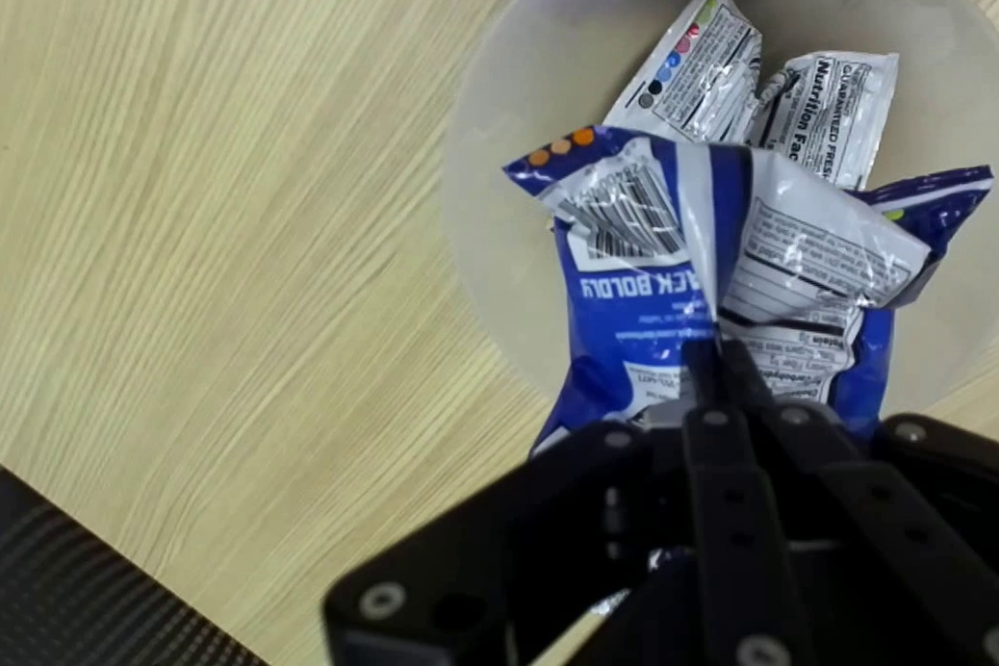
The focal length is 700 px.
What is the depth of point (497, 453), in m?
0.433
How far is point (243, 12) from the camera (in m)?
0.347
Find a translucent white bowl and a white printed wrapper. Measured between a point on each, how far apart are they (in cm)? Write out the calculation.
Translucent white bowl: at (575, 34), depth: about 27.3 cm
White printed wrapper: at (685, 101), depth: about 28.2 cm
Offset across the image: about 5.0 cm
Depth offset = 28.2 - 27.3 = 0.9 cm
Distance = sqrt(offset across the image^2 + depth offset^2) = sqrt(5.0^2 + 0.9^2) = 5.1 cm
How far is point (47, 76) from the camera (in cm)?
39.5
